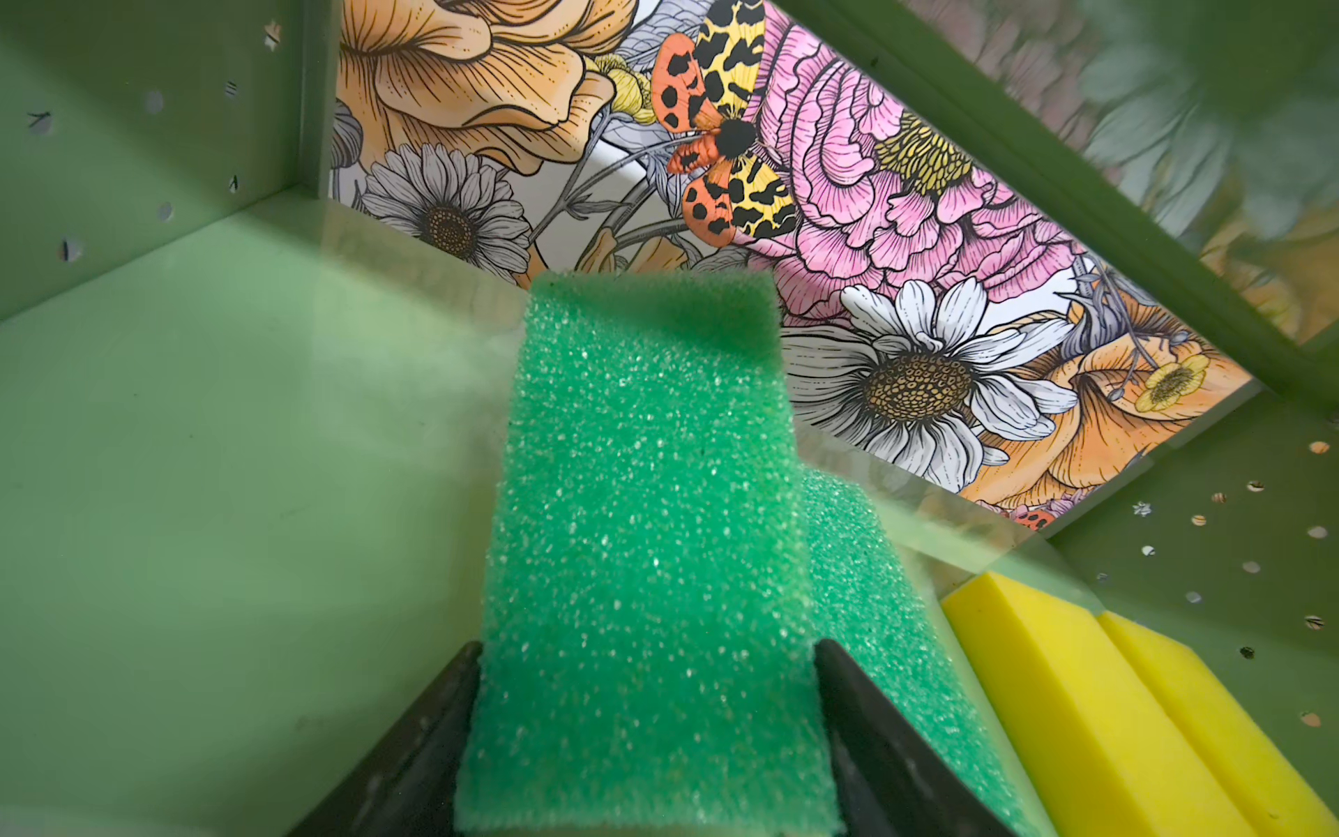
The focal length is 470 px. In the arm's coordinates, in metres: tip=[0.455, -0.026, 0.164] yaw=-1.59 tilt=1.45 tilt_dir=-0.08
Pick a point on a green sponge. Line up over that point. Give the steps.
Green sponge: at (867, 600)
Where the gripper would land: (594, 734)
Gap right in the image: about 0.085 m
Gap up in the image: about 0.045 m
Image right, in the arm's axes = (cos(yaw), sin(yaw)) = (cos(-1.59), sin(-1.59)) = (-0.019, -1.000)
Image up, in the arm's axes = (-sin(yaw), cos(yaw)) = (1.000, -0.019)
Move = gap right * image right + gap up * image up = 0.085 * (-0.019, -1.000) + 0.045 * (1.000, -0.019) = (0.043, -0.086) m
New position = tip + move = (0.455, -0.026) + (0.043, -0.086) = (0.498, -0.112) m
Length of the move = sqrt(0.043^2 + (-0.086)^2) = 0.096 m
Lined up before moving (within 0.02 m)? 0.096 >= 0.02, so no
